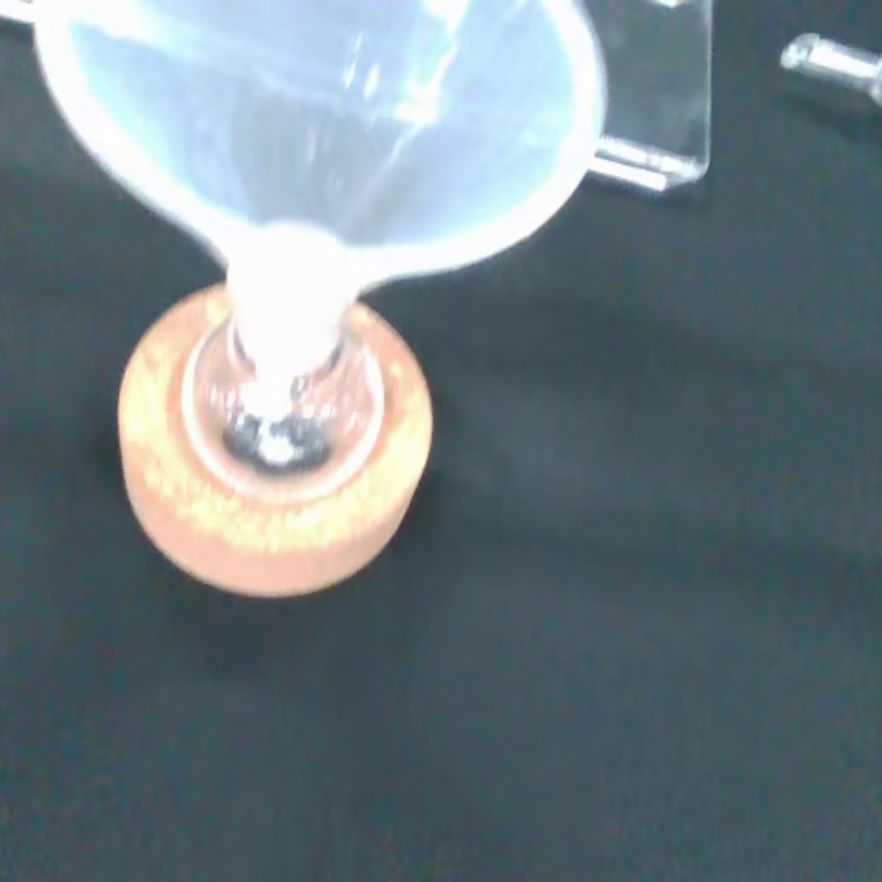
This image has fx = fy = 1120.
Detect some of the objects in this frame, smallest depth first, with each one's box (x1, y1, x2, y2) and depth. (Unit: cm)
round cork stand: [118, 285, 432, 597], 27.1 cm
clear plastic tray: [586, 0, 713, 193], 41.8 cm

